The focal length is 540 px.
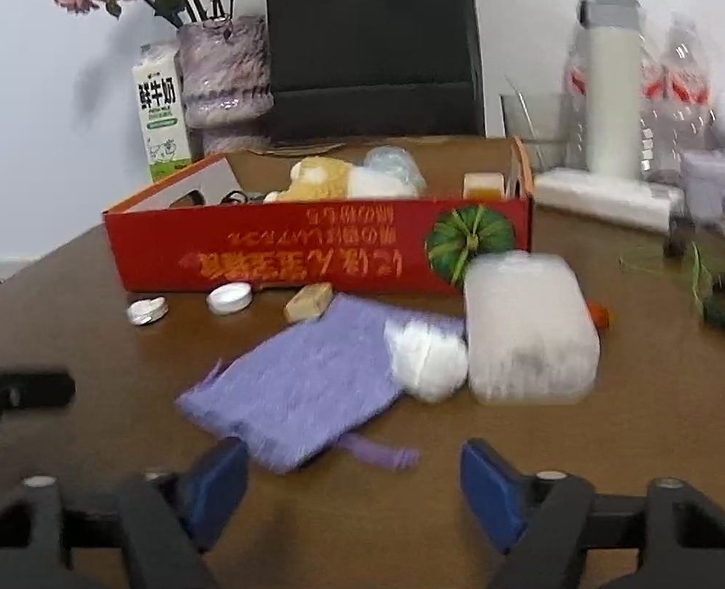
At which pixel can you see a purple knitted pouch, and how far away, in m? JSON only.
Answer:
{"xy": [308, 378], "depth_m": 0.287}

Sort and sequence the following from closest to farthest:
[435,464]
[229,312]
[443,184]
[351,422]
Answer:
[435,464]
[351,422]
[229,312]
[443,184]

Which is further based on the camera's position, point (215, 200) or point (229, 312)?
point (215, 200)

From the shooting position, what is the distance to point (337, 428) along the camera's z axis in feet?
0.787

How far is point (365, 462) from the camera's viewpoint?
0.229 meters

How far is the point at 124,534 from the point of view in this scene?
2.72 inches

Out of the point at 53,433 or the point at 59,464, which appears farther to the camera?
the point at 53,433

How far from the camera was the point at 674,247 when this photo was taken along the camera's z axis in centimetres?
39.6

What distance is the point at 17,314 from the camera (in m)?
0.429

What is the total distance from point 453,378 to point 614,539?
0.183 meters

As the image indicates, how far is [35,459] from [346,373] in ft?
0.592

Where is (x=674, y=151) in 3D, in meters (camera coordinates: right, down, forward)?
(0.402, -0.189, 0.594)

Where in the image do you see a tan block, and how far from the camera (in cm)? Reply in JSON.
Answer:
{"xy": [310, 302], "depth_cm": 35.1}

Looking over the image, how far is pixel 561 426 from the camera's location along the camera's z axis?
9.26 inches

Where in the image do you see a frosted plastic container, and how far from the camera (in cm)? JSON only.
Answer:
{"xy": [529, 328], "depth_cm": 25.1}

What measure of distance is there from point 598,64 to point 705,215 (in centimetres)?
19.2

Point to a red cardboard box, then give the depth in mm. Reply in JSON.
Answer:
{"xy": [319, 252], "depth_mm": 371}

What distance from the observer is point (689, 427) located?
0.220 m

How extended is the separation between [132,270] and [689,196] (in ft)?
1.701

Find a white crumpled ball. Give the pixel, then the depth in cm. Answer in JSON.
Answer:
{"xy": [427, 357], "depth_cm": 26.4}

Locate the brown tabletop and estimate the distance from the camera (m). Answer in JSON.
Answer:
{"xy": [681, 451], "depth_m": 0.206}

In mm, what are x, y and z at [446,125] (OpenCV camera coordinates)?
(98, -198, 604)

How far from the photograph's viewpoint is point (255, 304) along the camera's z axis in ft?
1.262
